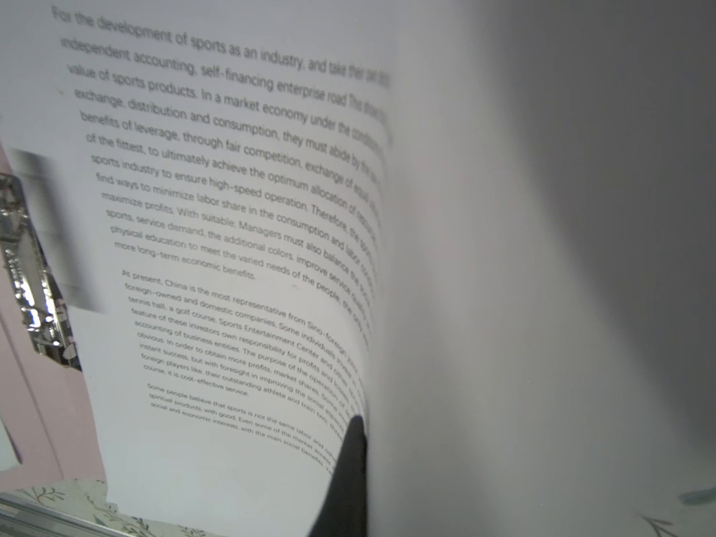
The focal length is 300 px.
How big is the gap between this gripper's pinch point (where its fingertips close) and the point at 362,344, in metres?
0.037

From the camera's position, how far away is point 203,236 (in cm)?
11.7

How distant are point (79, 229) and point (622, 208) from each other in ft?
0.647

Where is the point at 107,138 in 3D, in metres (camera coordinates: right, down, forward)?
(-0.087, -0.042, 0.108)

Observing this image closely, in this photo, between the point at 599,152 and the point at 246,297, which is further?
the point at 246,297

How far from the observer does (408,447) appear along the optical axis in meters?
0.135

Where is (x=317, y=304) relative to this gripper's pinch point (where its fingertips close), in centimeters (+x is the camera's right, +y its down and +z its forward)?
(-1.9, -3.5, 2.7)

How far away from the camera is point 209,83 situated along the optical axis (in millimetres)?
94

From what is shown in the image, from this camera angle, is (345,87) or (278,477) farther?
(278,477)

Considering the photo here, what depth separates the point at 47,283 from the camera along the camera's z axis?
140mm

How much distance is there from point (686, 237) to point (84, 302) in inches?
9.19

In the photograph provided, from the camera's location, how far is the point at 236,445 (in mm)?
169

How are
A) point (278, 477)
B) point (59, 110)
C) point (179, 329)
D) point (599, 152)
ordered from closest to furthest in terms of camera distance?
point (599, 152)
point (59, 110)
point (179, 329)
point (278, 477)

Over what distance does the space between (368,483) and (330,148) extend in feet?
0.332

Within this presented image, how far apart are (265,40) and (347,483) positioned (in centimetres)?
11.0

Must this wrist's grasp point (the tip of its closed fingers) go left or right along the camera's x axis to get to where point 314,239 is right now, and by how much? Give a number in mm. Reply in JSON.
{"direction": "left", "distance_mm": 18}

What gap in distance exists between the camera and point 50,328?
0.152 m

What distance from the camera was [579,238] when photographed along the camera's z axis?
0.095 meters

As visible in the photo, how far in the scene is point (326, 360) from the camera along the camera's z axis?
13.4 centimetres

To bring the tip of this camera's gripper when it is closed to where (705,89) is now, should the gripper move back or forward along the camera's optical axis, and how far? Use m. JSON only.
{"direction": "back", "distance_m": 0.021}

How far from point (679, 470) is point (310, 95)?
0.205m

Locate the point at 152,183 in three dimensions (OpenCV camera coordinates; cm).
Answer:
(-7.4, -2.9, 11.2)

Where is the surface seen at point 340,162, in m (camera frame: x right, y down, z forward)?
(-0.005, -0.032, 0.097)

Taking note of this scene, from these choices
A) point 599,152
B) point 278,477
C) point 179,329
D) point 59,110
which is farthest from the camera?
point 278,477

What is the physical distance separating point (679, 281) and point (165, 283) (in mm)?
190

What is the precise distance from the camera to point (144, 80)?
97 mm

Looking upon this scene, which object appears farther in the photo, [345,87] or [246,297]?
[246,297]
